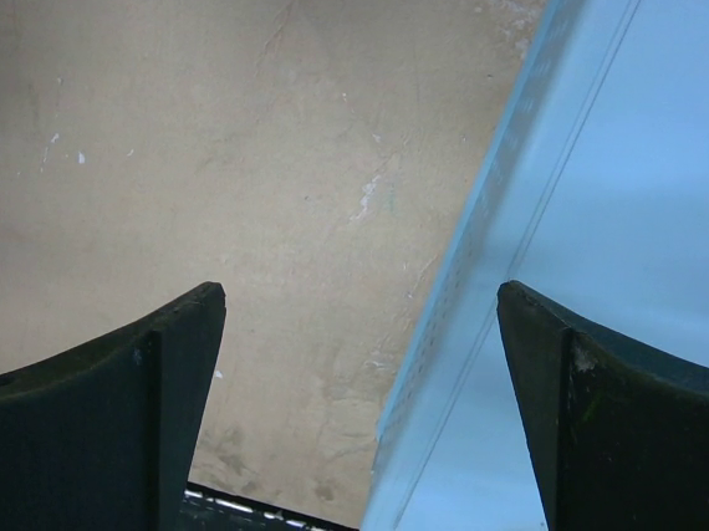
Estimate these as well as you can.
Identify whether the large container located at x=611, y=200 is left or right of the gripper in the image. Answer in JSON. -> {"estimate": "right"}
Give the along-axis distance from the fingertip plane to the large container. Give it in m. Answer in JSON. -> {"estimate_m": 0.030}
